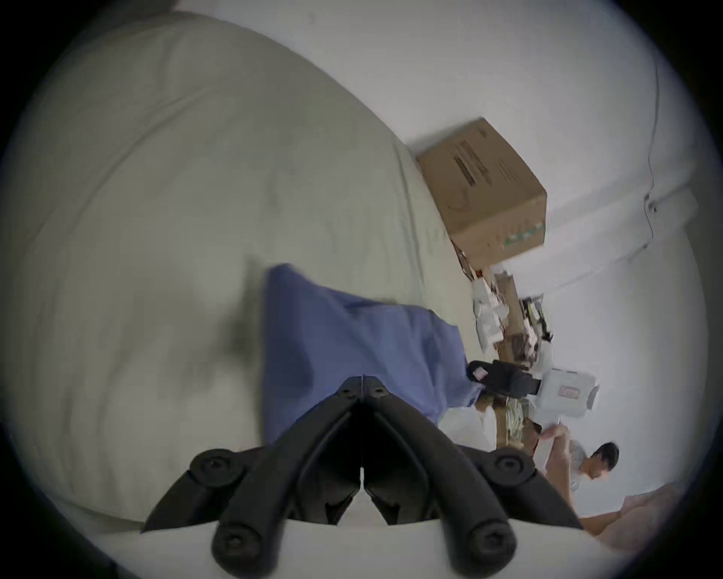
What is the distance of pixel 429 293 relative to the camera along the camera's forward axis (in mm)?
437

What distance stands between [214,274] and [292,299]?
0.066 metres

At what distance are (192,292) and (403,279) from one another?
311 mm

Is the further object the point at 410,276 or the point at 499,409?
the point at 499,409

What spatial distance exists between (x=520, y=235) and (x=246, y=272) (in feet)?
3.884

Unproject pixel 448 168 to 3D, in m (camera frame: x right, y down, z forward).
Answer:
(0.450, -0.632, 0.939)

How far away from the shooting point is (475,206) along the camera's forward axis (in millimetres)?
818

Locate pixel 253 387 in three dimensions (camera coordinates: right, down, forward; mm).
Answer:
(-80, 71, 135)

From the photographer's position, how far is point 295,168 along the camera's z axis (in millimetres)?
249

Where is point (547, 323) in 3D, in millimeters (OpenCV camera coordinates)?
(2378, 423, 2057)

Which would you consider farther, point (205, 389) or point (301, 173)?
point (301, 173)

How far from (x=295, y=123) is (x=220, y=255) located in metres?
0.294

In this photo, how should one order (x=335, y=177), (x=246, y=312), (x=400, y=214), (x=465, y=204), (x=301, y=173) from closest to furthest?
1. (x=246, y=312)
2. (x=301, y=173)
3. (x=335, y=177)
4. (x=400, y=214)
5. (x=465, y=204)

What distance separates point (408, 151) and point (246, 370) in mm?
1207

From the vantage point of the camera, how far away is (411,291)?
0.374 meters

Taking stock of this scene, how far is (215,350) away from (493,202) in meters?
1.016

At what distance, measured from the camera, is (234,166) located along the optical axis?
17.6cm

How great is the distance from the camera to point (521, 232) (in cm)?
84.8

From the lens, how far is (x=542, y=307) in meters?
2.147

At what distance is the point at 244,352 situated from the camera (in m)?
0.139

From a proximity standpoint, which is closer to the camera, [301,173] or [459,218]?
[301,173]

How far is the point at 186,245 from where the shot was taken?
0.412 ft

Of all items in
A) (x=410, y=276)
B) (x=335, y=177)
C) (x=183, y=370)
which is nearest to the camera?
(x=183, y=370)
